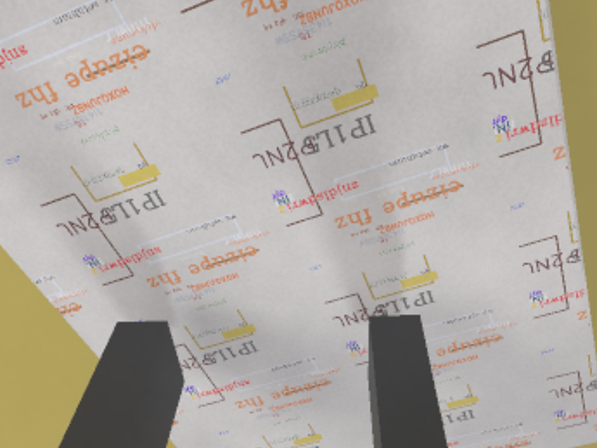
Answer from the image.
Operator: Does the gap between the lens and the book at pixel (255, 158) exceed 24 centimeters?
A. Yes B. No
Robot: B
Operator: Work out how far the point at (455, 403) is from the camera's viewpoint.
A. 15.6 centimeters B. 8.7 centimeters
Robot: A
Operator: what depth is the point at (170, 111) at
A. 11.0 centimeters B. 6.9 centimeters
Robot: A
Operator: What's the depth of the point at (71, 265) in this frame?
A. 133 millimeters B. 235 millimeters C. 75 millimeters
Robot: A
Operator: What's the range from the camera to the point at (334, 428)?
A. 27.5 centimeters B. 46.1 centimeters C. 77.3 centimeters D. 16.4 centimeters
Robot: D
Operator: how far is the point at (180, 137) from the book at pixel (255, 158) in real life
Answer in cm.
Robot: 1.6 centimeters
